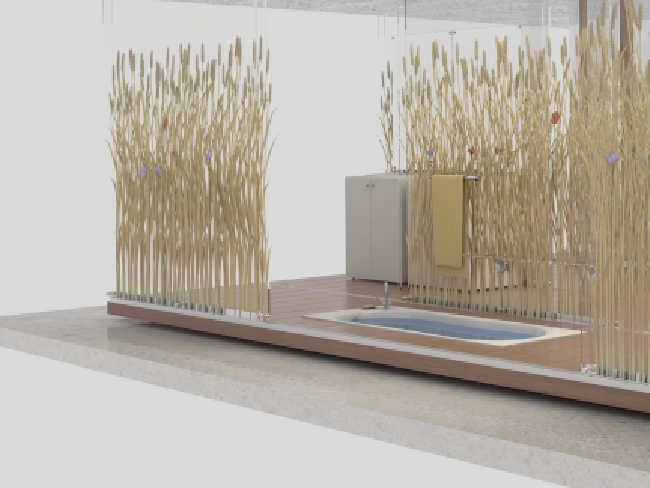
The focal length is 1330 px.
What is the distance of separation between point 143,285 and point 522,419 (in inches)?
148

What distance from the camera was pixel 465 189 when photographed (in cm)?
835

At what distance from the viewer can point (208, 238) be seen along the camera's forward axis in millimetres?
8476

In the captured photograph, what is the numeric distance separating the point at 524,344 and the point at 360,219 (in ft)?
11.0

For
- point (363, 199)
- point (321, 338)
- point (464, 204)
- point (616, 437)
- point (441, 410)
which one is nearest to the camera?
point (616, 437)

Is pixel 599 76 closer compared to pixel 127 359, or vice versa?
pixel 599 76

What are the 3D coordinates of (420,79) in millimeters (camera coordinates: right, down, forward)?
(627, -1080, 8684)

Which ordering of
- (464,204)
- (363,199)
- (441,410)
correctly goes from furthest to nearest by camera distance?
(363,199), (464,204), (441,410)

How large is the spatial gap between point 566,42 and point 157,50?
9.07 feet

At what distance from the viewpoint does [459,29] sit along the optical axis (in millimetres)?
8378

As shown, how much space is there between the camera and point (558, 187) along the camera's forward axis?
783 centimetres

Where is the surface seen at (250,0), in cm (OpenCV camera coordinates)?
(-45, -146, 799)

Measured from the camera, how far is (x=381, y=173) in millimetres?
10562

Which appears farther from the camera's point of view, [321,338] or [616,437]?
[321,338]

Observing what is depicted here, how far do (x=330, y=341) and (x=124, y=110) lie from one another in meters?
2.57

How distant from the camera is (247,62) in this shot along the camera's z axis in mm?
8045

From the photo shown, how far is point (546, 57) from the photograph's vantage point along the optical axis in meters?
7.83

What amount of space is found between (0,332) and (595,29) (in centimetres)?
502

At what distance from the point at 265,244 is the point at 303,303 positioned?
3.31 feet

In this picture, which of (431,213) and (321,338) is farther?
(431,213)

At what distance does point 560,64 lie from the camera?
775cm

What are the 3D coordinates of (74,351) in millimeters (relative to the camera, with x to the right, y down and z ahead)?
(-1561, 665, 8488)

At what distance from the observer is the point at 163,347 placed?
8301 millimetres
